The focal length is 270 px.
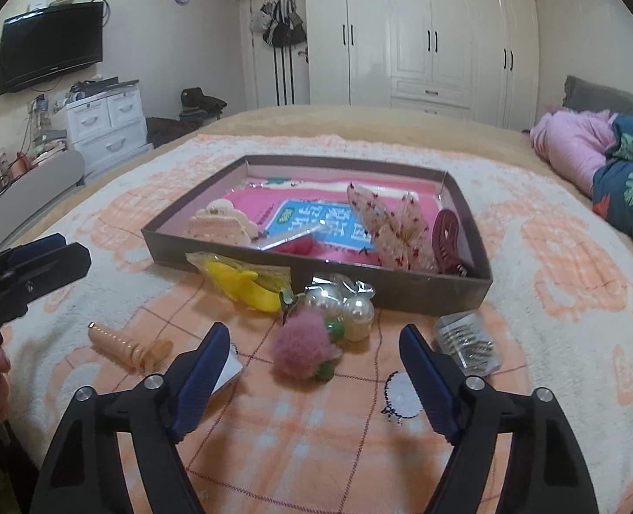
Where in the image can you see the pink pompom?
(302, 350)

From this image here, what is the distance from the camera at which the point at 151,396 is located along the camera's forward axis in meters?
0.061

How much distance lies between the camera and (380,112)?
3.846ft

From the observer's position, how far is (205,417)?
4.61 inches

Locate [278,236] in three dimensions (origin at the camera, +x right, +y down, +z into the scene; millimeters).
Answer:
(-34, -18, 234)

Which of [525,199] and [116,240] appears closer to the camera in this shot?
[116,240]

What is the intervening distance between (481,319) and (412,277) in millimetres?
54

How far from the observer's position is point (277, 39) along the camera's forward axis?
234.3cm

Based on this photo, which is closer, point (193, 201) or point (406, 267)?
point (406, 267)

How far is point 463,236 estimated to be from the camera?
23.3 centimetres

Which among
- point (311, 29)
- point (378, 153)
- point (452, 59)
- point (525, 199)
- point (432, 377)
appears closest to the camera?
point (432, 377)

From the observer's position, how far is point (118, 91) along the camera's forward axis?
99.5 cm

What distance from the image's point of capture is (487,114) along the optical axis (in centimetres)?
194.9

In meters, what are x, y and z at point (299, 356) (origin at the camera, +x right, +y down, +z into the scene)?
(-0.009, 0.052, 0.133)

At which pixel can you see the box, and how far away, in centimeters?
[405,286], 17.0 centimeters

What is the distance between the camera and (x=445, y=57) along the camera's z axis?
1.762 meters

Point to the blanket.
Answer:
[558, 277]

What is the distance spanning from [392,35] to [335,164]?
2.478 metres

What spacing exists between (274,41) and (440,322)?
343.1cm

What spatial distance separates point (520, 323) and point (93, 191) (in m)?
0.736
